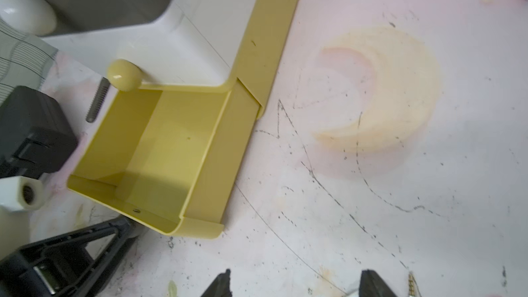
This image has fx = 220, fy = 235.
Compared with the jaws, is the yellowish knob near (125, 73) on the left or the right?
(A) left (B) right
A
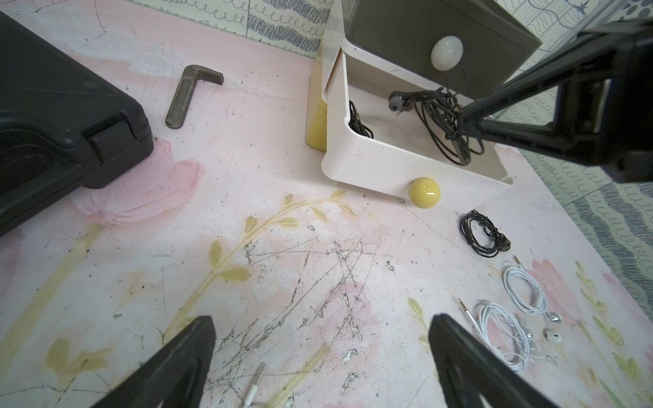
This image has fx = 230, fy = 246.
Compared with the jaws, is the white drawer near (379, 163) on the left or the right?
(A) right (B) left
A
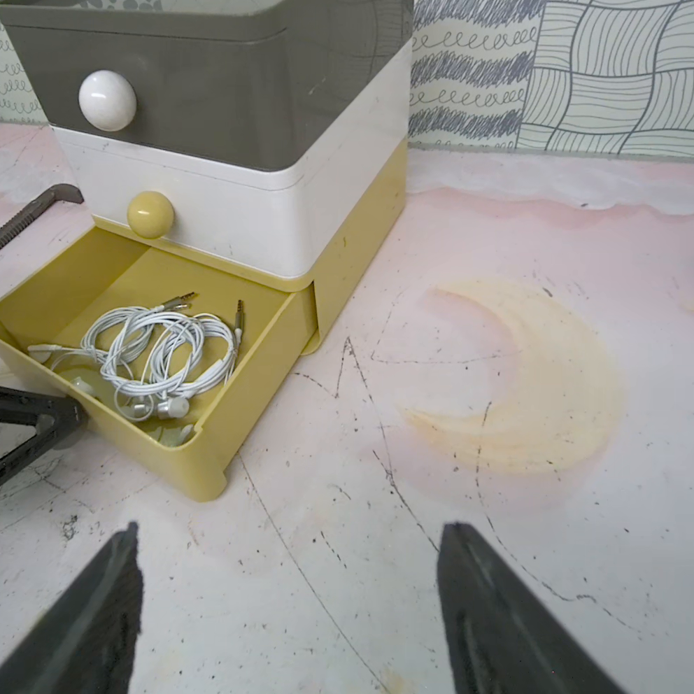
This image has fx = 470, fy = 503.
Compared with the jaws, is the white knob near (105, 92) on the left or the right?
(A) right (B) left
B
